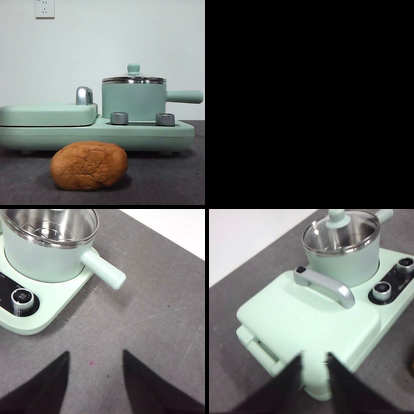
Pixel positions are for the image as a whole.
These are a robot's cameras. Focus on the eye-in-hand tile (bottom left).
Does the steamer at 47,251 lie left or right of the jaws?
Left, I think.
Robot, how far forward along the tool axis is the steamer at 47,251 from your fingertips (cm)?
Around 19.5 cm forward.
